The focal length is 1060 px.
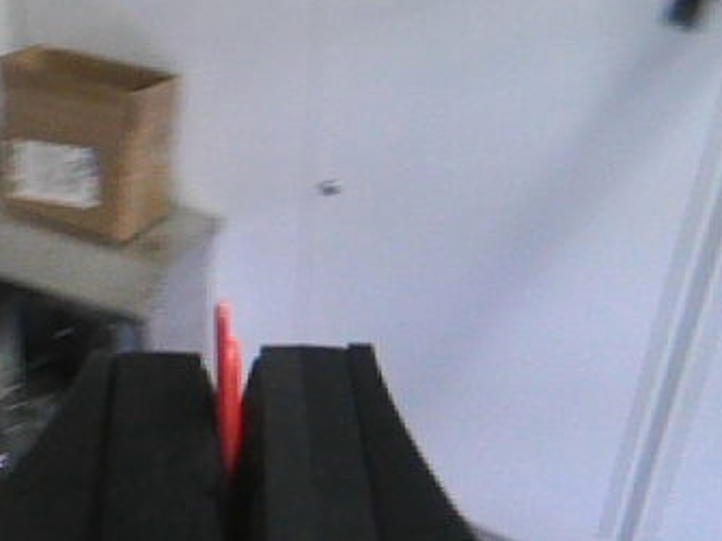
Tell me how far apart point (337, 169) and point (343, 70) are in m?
0.131

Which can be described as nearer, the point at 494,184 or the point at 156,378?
the point at 156,378

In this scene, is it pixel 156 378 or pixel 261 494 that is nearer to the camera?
pixel 261 494

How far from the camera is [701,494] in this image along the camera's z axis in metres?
1.297

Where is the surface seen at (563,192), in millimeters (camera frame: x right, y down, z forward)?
(211, -83, 1153)

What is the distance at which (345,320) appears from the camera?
1.383 meters

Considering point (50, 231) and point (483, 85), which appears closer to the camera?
point (483, 85)

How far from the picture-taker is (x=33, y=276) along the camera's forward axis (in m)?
1.252

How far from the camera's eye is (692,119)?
105.1 cm

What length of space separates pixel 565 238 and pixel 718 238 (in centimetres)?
15.1

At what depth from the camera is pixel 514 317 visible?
4.167 ft

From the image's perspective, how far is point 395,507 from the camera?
90 mm

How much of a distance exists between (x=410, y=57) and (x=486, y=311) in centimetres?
32.2

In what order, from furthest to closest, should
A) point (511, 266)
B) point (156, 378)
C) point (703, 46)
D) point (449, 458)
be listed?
point (449, 458)
point (511, 266)
point (703, 46)
point (156, 378)

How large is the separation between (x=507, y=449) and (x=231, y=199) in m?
0.461

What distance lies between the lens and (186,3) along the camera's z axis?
1226mm

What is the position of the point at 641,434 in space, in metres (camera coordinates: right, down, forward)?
(0.311, 0.180, 1.282)

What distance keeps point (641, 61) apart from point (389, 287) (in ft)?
1.408

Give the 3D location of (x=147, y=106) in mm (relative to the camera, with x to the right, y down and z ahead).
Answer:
(-252, -194, 1236)

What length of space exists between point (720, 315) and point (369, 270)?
392 mm

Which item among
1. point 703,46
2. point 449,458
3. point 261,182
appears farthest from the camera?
point 449,458

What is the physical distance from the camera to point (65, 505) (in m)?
0.085

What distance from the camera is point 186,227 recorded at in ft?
4.470
